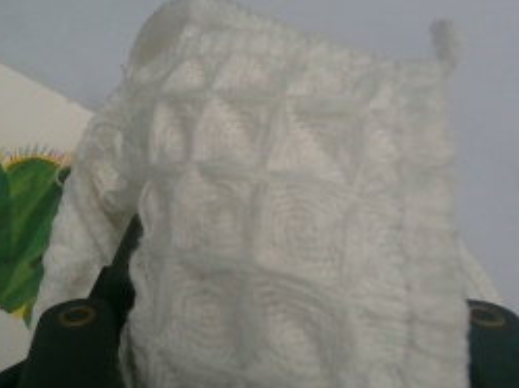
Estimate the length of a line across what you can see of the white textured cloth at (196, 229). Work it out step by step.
Actual span ≈ 7.7 cm
Endpoints: (55, 229), (453, 229)
Span in pixels = 453 − 55 = 398 px
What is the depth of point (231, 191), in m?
0.071
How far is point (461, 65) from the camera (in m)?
0.171
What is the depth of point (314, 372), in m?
0.060
